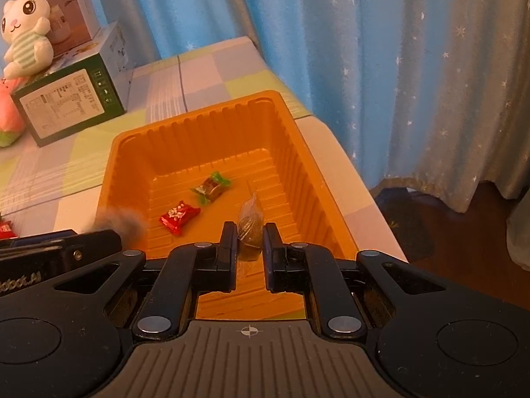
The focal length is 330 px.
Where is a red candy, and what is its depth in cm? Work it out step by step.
Pixel: (178, 215)
Edges: (167, 228), (188, 204)
Span in pixels = √((188 - 167)² + (228 - 204)²) = 32 px
Real span ≈ 3.5 cm
Depth = focal length · real span / span in pixels = 330 · 3.5 / 32 = 36.1 cm
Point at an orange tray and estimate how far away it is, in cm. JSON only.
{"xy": [250, 139], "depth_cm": 41.4}
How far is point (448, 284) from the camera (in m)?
0.064
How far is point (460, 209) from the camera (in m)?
1.063
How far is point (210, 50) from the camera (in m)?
0.735
